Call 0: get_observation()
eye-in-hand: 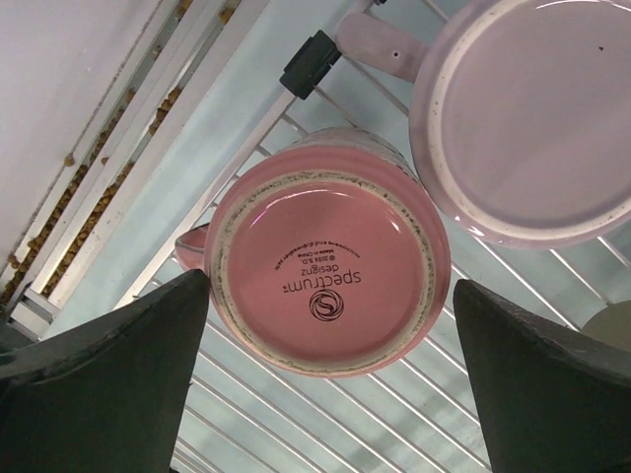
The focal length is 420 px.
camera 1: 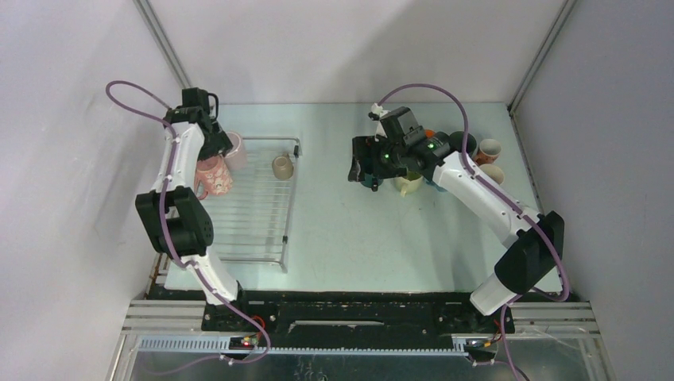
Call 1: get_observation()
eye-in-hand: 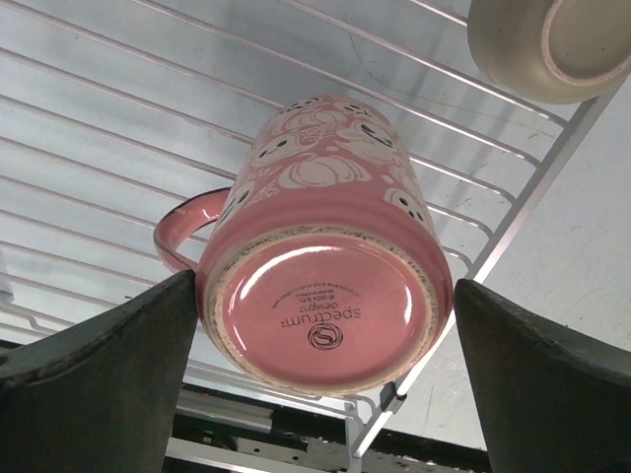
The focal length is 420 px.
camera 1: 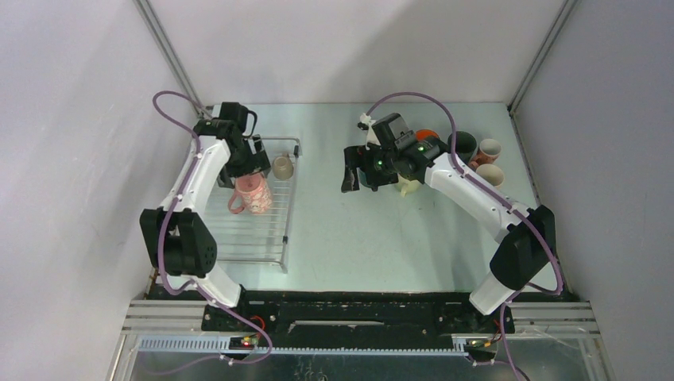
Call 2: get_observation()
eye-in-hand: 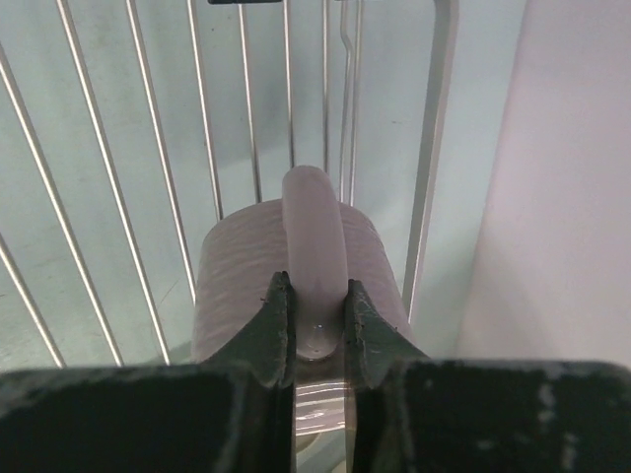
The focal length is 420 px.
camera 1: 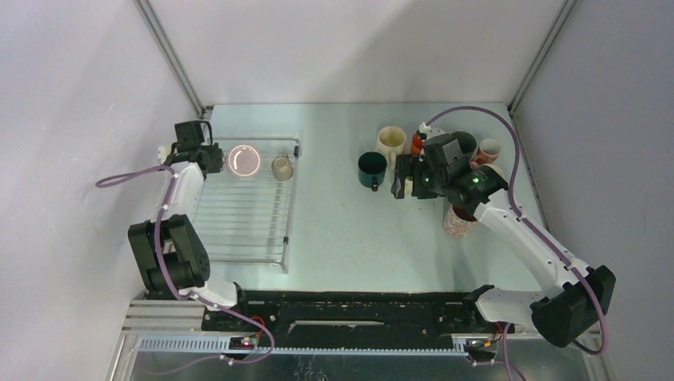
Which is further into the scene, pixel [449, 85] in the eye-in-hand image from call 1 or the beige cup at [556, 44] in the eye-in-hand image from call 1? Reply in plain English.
Pixel [449, 85] in the eye-in-hand image from call 1, it's more distant.
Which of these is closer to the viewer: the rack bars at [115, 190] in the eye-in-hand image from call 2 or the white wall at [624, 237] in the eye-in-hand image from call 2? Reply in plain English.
The rack bars sits closer.
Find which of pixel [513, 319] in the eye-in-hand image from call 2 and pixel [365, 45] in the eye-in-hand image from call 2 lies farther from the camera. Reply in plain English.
Pixel [513, 319] in the eye-in-hand image from call 2, it's more distant.
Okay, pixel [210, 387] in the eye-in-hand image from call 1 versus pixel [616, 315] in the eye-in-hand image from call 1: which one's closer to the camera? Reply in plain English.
Pixel [616, 315] in the eye-in-hand image from call 1 is in front.
